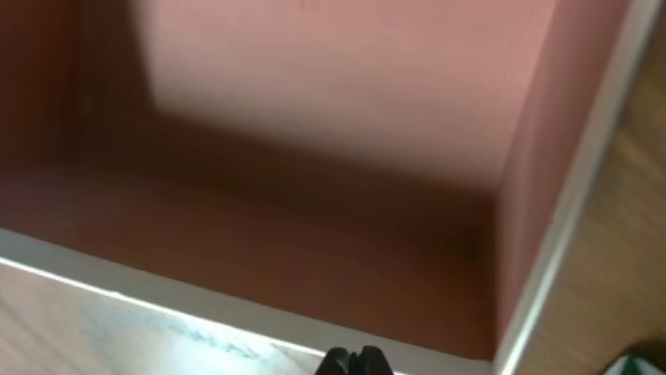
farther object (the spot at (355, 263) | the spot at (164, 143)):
The spot at (164, 143).
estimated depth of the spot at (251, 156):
22.2 centimetres.
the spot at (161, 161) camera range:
23.1 centimetres.
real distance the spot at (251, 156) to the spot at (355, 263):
6.9 centimetres.
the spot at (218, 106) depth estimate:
22.0 centimetres.
